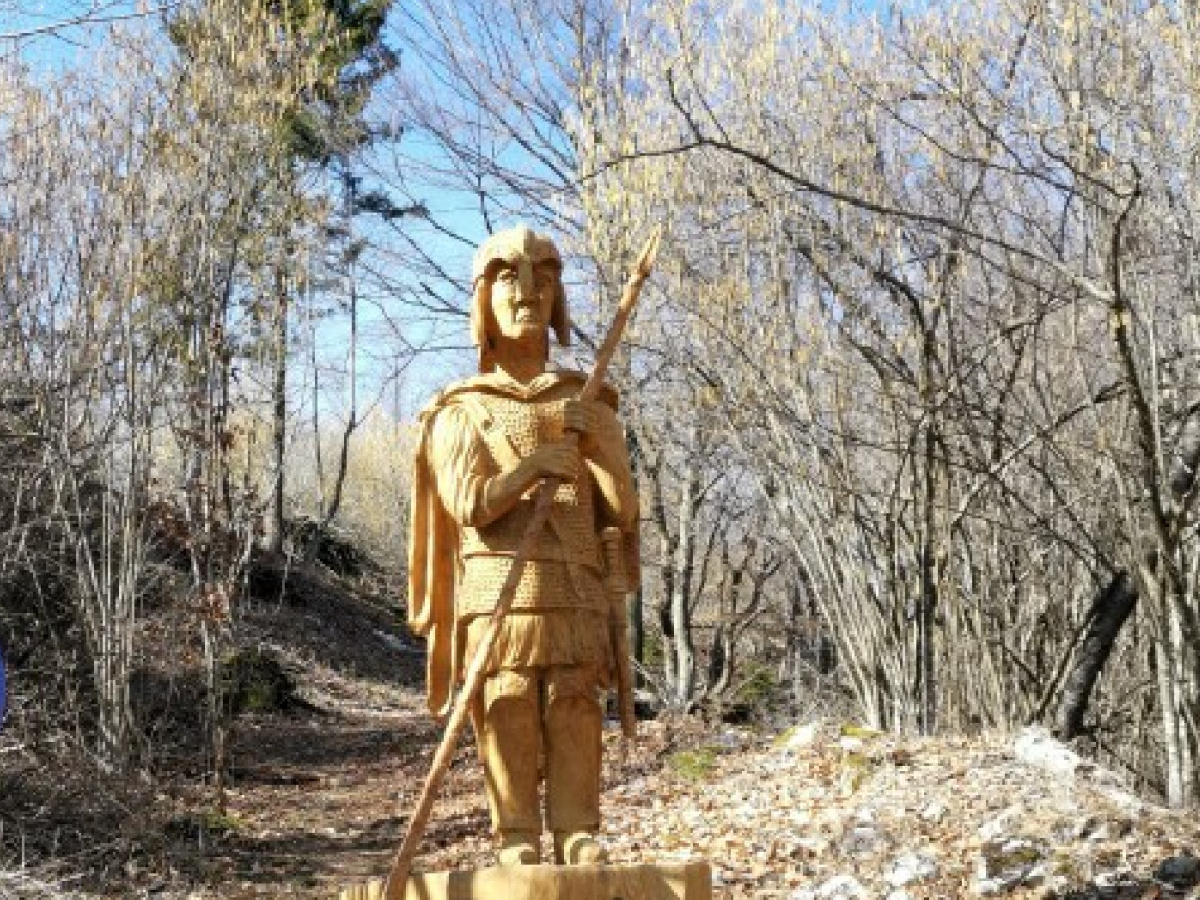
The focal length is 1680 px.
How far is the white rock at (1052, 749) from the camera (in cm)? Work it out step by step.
Edges: (1015, 736), (1080, 770)
Physical span: about 36.2 cm
Apparent span = sqrt((1080 - 1015)^2 + (770 - 736)^2) = 73 px
Depth = focal length * physical span / apparent span = 1680 * 36.2 / 73 = 833.1 cm
